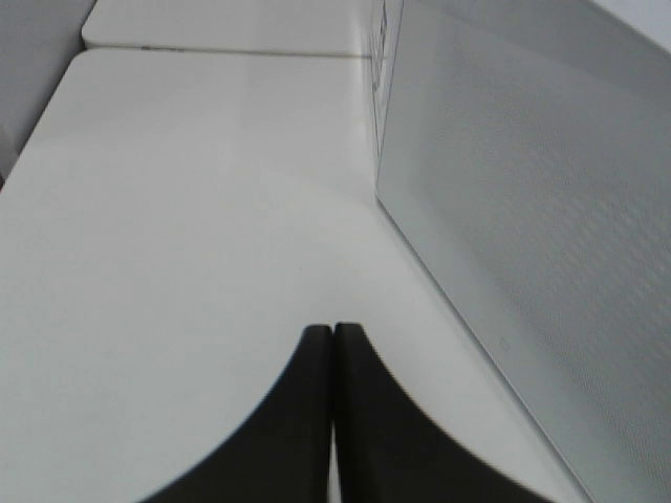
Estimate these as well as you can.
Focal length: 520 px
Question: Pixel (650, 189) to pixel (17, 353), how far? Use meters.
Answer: 0.401

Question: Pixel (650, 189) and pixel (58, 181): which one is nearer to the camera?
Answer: pixel (650, 189)

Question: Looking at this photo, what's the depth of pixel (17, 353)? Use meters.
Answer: 0.371

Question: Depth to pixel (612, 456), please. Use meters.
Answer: 0.282

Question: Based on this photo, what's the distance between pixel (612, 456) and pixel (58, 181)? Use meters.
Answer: 0.480

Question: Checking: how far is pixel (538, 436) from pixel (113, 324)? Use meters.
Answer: 0.306

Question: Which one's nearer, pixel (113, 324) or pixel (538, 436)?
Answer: pixel (538, 436)

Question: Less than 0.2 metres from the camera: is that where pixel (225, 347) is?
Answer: no

